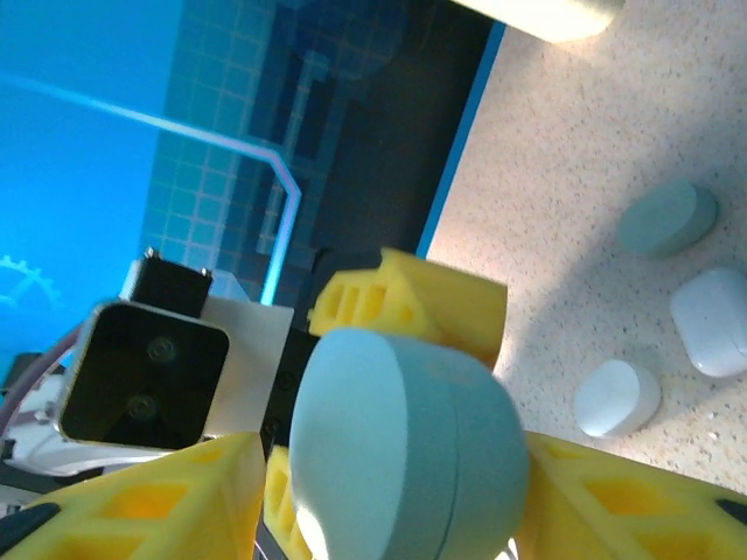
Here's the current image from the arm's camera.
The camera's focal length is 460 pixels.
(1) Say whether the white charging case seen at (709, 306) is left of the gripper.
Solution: No
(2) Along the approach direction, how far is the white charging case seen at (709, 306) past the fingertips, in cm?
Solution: 15.8
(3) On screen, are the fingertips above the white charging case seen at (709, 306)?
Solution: No
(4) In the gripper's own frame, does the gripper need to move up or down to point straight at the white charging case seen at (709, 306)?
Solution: down
